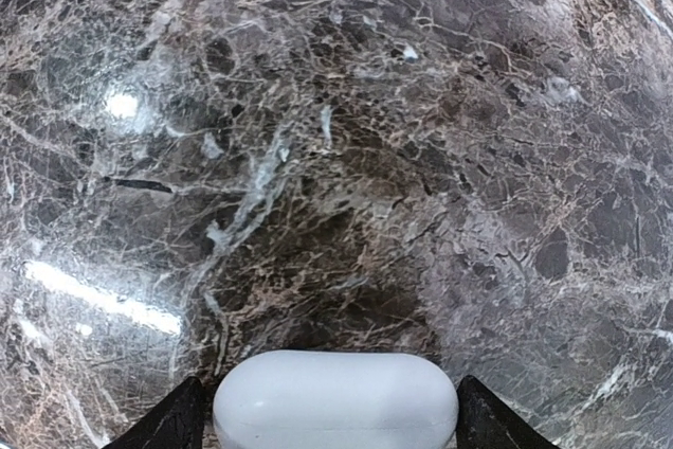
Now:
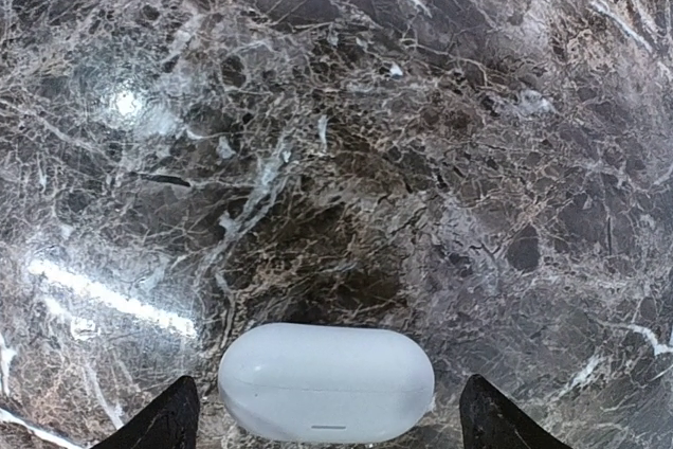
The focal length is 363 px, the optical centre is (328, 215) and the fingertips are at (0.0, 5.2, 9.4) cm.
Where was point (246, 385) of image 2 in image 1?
[244, 426]
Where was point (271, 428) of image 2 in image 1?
out of view
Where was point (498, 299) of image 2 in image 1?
[525, 311]
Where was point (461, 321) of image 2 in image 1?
[485, 337]
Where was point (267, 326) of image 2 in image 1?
[266, 355]
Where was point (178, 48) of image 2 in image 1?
[156, 31]
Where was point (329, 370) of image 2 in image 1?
[341, 406]
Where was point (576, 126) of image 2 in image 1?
[604, 117]
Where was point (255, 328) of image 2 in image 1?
[253, 357]
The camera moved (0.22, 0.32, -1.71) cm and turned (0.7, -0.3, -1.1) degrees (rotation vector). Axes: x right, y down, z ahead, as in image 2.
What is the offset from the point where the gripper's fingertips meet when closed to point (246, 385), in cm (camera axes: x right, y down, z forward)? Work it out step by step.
In image 1: (244, 426)
Lens distortion: too large to triangulate
Depth by eye ≈ 9.3 cm
Right of the camera ≈ -2.3 cm
Down from the camera ≈ 4.8 cm
From the fingertips = (right, down, depth) - fingertips = (-2.3, 4.8, 9.3) - (0.0, 5.2, 9.4) = (-2.3, -0.4, -0.1) cm
Between the fingers? maybe
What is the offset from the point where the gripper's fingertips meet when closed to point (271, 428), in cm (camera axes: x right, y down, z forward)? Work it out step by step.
In image 1: out of view, so can't triangulate
Depth by eye ≈ 9.3 cm
Right of the camera ≈ -1.7 cm
Down from the camera ≈ 6.3 cm
From the fingertips = (right, down, depth) - fingertips = (-1.7, 6.3, 9.3) - (0.0, 5.2, 9.4) = (-1.7, 1.1, -0.1) cm
Between the fingers? yes
